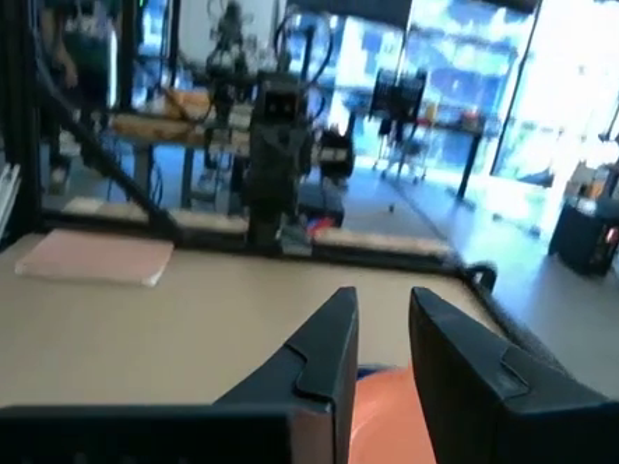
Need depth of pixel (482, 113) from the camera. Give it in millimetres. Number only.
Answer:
4437
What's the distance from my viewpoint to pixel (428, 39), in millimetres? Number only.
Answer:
4179
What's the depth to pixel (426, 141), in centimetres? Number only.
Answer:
442.2
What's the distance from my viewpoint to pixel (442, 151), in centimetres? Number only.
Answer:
447.2
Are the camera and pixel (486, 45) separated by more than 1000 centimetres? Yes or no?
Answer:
No
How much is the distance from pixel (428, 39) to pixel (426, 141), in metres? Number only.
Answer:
0.943
